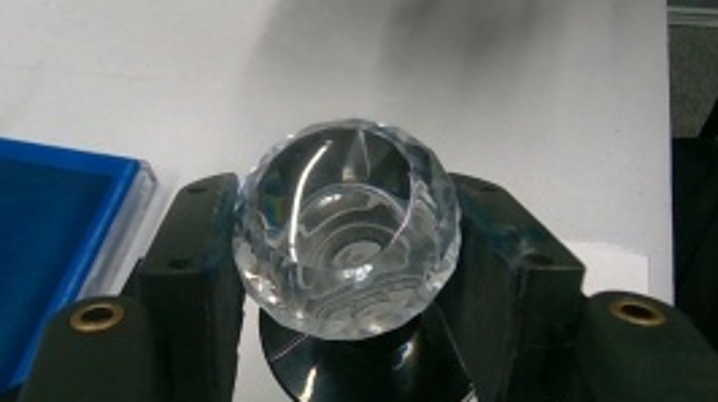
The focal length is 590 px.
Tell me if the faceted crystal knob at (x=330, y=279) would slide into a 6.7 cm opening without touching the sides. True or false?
True

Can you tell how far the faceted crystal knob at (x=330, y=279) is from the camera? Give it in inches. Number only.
3.7

